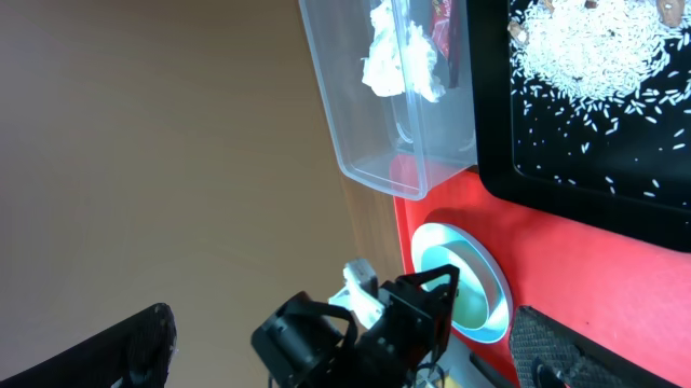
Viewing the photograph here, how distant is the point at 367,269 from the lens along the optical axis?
0.398 metres

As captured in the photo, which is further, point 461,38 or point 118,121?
point 118,121

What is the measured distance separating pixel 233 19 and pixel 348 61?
0.284 m

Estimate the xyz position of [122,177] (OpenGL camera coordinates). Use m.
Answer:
(-0.360, 0.025, -0.570)

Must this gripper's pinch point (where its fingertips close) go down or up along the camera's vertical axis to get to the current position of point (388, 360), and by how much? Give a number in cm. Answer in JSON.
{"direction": "down", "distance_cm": 11.1}

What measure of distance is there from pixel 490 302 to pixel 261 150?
47.3 centimetres

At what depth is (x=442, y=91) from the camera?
0.400 m

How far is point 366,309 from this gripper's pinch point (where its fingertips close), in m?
0.293

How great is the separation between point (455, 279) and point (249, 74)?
0.503m

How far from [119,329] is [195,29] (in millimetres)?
629

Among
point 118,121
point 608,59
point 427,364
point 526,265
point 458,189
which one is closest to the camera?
point 608,59

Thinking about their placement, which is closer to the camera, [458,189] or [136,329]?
[136,329]

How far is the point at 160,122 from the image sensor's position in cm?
58.5

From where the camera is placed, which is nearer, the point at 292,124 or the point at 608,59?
the point at 608,59

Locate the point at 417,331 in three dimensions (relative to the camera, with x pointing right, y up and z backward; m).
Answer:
(0.071, -0.130, -0.328)

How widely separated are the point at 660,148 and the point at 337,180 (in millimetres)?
576

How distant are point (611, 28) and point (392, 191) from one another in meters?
0.234

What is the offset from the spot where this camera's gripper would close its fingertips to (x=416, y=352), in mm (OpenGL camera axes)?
(68, -112, -225)

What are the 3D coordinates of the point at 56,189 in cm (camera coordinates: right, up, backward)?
(-43.6, 0.6, -52.9)

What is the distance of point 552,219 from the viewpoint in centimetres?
34.7

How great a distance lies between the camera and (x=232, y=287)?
0.696 metres

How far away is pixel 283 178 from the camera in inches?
27.97

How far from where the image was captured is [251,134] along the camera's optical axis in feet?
2.176

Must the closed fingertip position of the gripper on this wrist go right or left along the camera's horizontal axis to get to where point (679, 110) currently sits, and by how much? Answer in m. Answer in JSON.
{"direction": "right", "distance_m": 0.226}

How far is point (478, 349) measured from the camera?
0.528 metres

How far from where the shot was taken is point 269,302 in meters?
0.741

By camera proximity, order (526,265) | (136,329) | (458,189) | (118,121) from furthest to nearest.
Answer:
(118,121) > (458,189) > (526,265) > (136,329)
